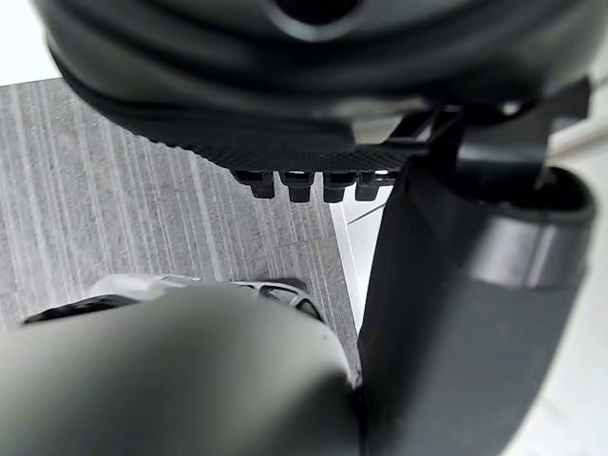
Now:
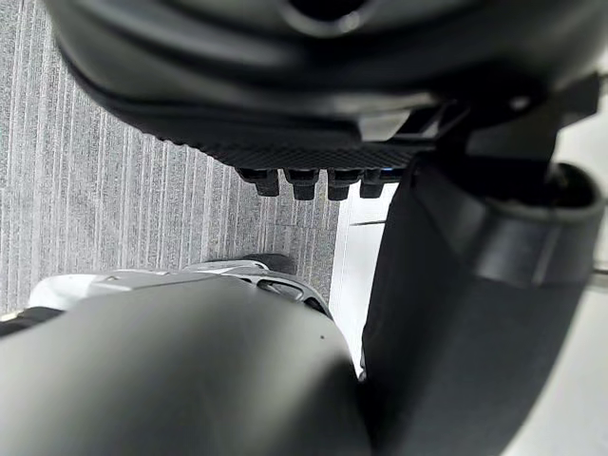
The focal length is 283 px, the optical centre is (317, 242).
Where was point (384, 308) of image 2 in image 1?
on the gripper
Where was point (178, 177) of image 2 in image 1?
[178, 231]
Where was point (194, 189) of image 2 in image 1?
[196, 238]
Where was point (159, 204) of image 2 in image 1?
[167, 262]
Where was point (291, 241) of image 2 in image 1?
[297, 258]
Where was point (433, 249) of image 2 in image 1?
on the gripper
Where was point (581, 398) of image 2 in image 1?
[596, 280]
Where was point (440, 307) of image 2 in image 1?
on the gripper
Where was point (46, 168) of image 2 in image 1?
[52, 261]
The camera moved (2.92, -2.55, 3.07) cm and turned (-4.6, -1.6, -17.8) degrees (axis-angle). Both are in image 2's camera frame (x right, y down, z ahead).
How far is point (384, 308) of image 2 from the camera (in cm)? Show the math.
Match in image 1: it moves with the camera, so can't triangulate
Estimated depth: about 6.5 cm
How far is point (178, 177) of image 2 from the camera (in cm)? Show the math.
Match in image 1: (178, 231)
Lens distortion: small
Without the rotation = (178, 231) rotated by (4.6, 1.6, 17.8) degrees = (199, 168)
Shift in x = 199 - 178 = 21 px
Pixels from centre = 199 - 317 = -118 px
Depth = (focal length * move right - pixels from centre * move ahead) / shift = (283 * 2.92 - (-118) * 3.07) / 21 = (826.36 - (-362.26)) / 21 = 1188.62 / 21 = 56.6 cm
